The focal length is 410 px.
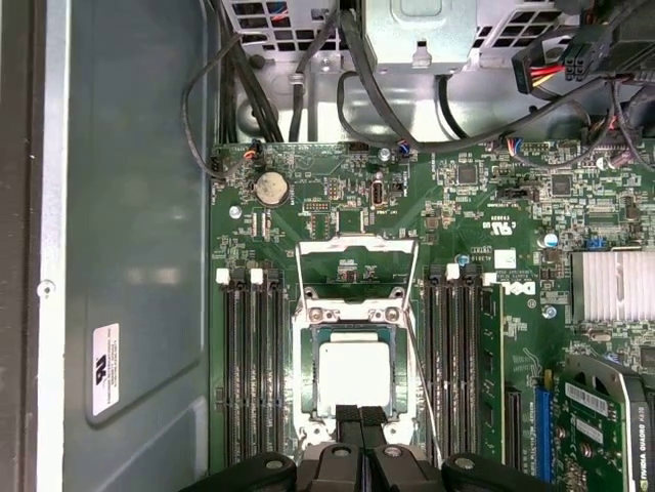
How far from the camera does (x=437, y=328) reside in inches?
9.76

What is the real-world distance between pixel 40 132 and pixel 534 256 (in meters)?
0.253

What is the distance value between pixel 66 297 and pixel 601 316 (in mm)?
269

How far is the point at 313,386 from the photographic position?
0.815ft

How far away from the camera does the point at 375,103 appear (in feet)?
0.650

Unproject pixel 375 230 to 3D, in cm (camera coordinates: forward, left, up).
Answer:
(25.5, -3.0, 1.3)

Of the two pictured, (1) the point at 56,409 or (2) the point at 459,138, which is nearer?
(1) the point at 56,409

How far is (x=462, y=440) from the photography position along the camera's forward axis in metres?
0.246

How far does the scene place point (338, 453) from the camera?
0.352ft

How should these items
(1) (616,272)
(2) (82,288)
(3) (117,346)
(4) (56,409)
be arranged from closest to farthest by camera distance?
(4) (56,409)
(2) (82,288)
(3) (117,346)
(1) (616,272)

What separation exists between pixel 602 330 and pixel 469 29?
0.194m

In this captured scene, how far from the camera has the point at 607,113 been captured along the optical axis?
0.795ft

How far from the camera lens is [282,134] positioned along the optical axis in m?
0.274

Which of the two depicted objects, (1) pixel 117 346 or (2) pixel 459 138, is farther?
(2) pixel 459 138

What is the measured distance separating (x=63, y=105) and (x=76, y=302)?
2.40 inches

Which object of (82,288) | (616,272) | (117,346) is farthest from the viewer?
(616,272)

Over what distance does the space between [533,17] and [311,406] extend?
264mm

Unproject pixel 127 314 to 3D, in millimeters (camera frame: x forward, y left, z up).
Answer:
(162, 81, -25)

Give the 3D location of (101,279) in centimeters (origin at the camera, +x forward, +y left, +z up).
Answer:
(14.5, 8.1, -1.0)

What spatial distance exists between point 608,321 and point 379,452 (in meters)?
0.206

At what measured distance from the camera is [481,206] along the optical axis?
9.94 inches

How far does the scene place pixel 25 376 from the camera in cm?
10.7
